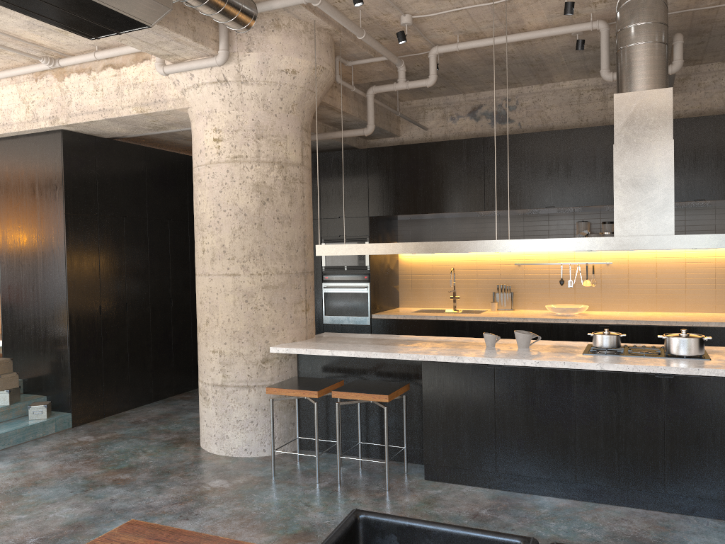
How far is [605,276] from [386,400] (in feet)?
14.2

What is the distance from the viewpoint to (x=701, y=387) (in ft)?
12.9

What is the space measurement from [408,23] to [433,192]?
236 centimetres

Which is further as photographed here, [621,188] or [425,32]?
[425,32]

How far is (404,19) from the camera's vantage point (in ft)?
17.9

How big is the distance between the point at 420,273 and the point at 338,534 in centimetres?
653

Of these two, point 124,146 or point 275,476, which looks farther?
point 124,146

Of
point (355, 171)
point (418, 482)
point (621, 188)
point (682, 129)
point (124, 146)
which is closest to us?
point (621, 188)

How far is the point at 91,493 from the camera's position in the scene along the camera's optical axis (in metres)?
4.59

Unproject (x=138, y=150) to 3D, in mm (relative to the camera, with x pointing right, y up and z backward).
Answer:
(-2585, 1401, -7242)

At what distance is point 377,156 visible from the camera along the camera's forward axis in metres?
7.73

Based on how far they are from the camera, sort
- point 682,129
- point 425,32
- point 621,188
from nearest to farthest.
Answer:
point 621,188 < point 425,32 < point 682,129

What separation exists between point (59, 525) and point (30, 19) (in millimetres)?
3891

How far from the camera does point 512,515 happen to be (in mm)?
4060

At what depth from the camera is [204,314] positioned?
18.0 feet

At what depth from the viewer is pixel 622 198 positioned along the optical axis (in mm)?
4348

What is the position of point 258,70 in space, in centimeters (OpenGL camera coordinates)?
(-85, 164, -512)

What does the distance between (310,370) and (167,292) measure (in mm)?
2996

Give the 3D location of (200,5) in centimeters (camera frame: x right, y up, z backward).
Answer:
(-102, 169, -398)

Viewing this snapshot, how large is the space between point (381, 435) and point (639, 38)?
3.54 m

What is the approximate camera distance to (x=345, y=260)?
7969mm

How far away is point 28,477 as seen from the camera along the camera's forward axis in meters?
4.94
